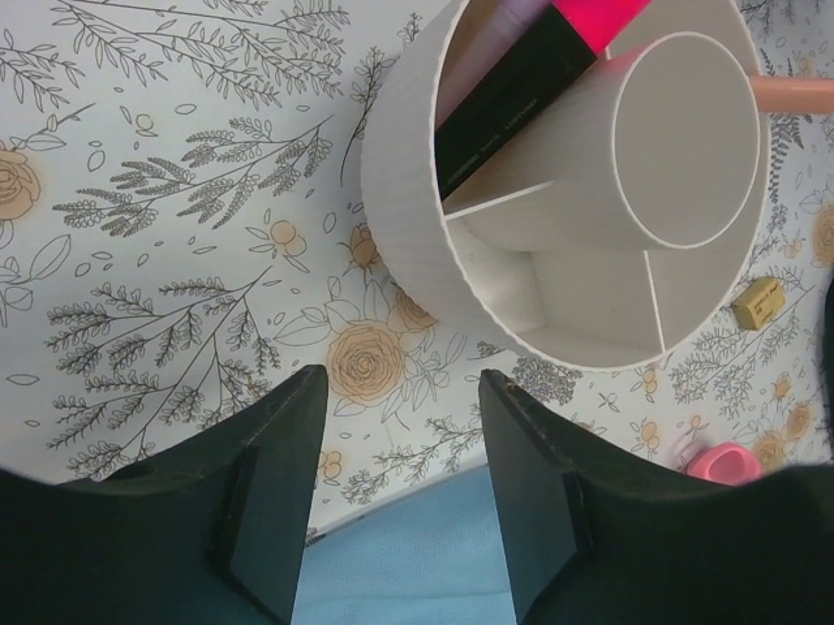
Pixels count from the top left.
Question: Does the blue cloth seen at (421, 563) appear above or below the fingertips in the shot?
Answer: below

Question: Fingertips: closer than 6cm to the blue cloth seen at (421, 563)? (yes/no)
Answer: no

